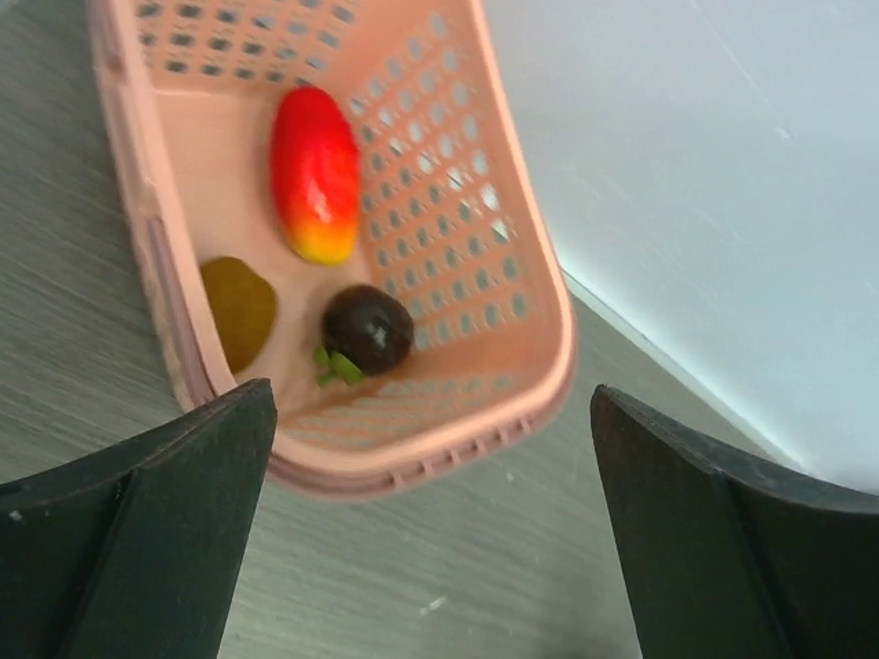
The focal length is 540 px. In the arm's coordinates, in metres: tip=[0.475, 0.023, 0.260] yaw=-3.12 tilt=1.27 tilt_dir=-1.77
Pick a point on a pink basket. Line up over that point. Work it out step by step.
Pink basket: pixel (194, 72)
Where the gripper would land: (210, 454)
Offset right in the picture ≈ -0.053 m
Offset up in the picture ≈ 0.237 m
Picture right, in the arm's axes = (cos(yaw), sin(yaw)) = (cos(-3.12), sin(-3.12)) = (-1.000, -0.022)
Picture up, in the arm's axes = (-sin(yaw), cos(yaw)) = (0.022, -1.000)
Move = offset right × picture right + offset up × picture up = -0.053 × (-1.000, -0.022) + 0.237 × (0.022, -1.000) = (0.058, -0.236) m
Goal = tip + move = (0.475, 0.023) + (0.058, -0.236) = (0.533, -0.213) m
Distance to move = √(0.058² + (-0.236)²) = 0.243 m
Lined up to begin with (within 0.02 m)? 0.243 ≥ 0.02, so no
